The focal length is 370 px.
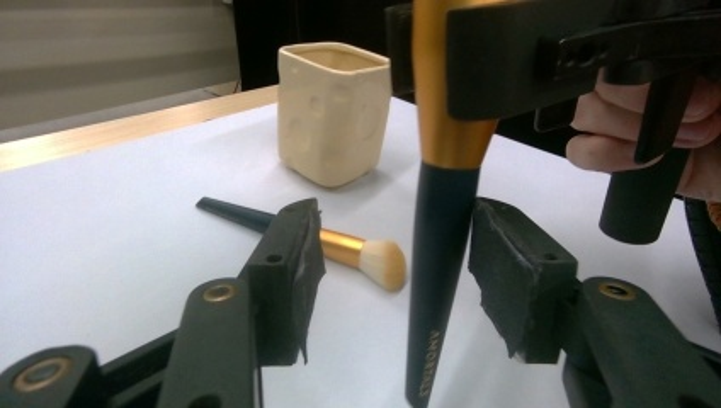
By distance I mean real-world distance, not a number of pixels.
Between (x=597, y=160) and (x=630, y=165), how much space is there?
13mm

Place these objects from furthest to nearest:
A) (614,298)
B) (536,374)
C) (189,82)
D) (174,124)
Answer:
(189,82) → (174,124) → (536,374) → (614,298)

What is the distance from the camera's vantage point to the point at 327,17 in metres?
1.217

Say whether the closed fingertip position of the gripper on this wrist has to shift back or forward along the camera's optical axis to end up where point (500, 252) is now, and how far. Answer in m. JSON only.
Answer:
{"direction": "back", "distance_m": 0.033}

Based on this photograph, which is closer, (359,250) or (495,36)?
(495,36)

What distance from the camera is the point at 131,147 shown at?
0.349 meters

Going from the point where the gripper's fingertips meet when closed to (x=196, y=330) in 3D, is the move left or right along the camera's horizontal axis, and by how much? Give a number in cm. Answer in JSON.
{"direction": "left", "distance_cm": 3.7}

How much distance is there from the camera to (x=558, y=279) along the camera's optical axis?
0.070m

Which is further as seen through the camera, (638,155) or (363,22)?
(363,22)

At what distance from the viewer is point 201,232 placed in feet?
0.880

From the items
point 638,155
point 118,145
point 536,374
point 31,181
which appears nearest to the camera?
point 638,155

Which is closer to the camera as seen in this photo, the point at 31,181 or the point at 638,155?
the point at 638,155

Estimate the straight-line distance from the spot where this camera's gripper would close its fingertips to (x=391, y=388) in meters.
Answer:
0.120

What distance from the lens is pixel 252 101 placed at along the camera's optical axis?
0.528m

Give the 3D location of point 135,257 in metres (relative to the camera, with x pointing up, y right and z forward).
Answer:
(-0.036, -0.147, 0.241)

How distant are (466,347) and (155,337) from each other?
0.176 m

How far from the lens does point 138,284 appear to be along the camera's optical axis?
0.223m

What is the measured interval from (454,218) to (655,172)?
0.132 metres

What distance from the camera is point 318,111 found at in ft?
0.961

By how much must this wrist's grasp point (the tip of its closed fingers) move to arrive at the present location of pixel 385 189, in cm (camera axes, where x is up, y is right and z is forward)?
(2.0, 1.4, 23.8)

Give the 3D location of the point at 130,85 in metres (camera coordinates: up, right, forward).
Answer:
(0.429, -0.835, 1.330)

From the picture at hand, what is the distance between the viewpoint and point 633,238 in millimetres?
180

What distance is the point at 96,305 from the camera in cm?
20.7

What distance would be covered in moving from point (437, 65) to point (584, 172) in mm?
446

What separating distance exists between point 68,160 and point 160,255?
0.159 meters

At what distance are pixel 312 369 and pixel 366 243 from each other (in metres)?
0.087

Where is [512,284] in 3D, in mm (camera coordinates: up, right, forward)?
(-17, 32, 76)
